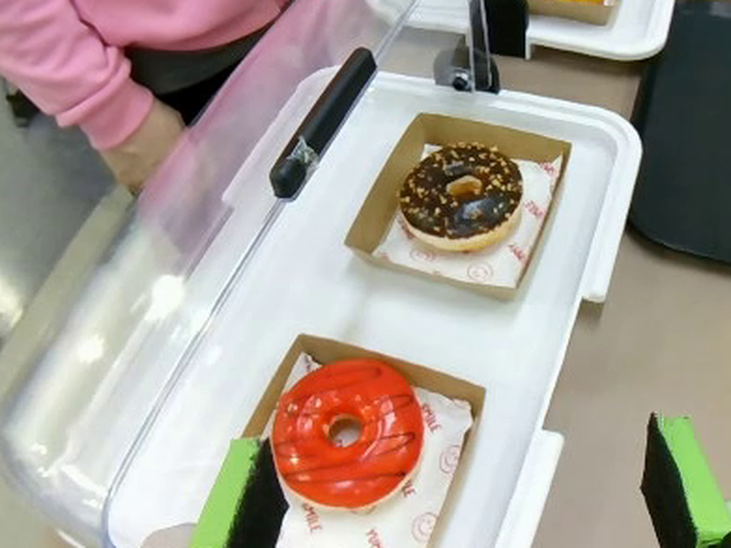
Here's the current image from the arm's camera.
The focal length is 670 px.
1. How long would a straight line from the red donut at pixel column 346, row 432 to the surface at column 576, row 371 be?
0.16 m
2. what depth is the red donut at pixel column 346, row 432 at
0.40 m
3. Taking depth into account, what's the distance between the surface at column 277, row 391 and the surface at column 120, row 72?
0.34 m
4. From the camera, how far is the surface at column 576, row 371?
0.43 m
